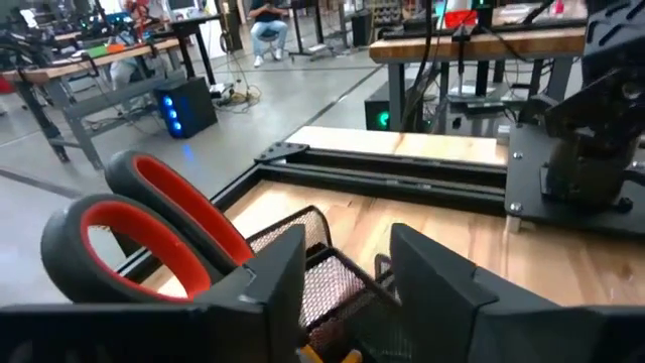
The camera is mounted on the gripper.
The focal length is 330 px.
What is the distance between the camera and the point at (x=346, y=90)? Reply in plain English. I'd say 3.6 metres.
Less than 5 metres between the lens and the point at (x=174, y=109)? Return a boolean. True
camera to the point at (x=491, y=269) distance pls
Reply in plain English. It's about 0.3 metres away.
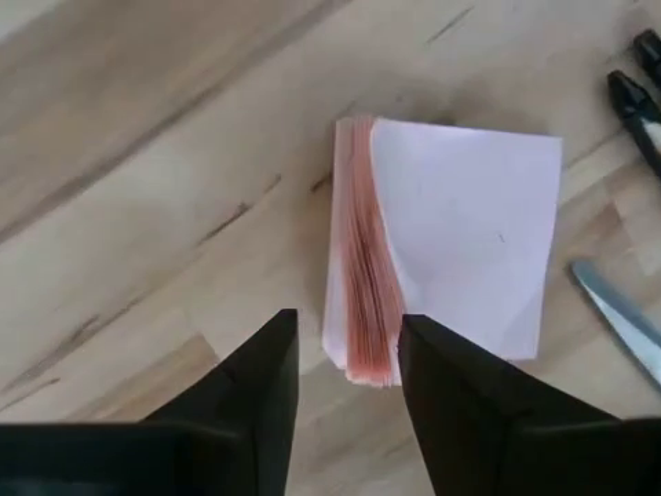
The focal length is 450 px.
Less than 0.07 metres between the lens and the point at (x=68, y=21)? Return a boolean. False
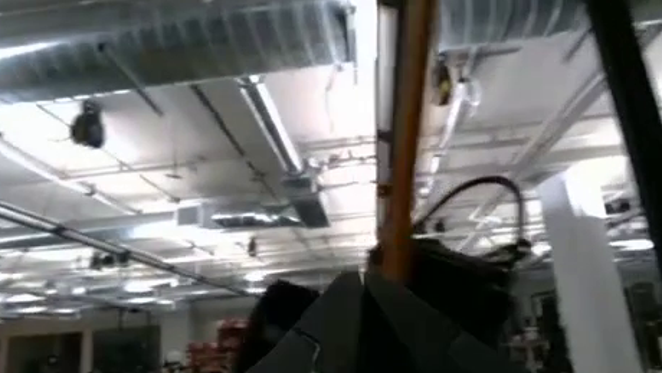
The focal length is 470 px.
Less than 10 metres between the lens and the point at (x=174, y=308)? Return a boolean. True
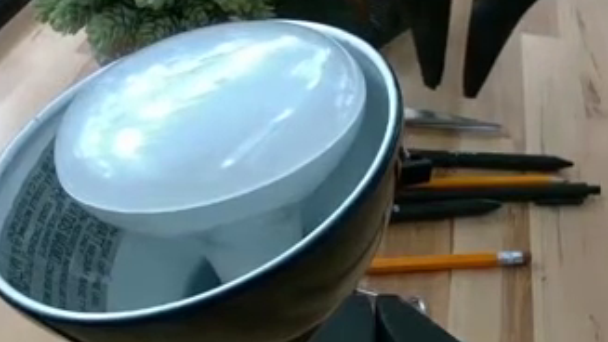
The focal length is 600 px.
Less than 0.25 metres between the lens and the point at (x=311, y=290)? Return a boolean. True
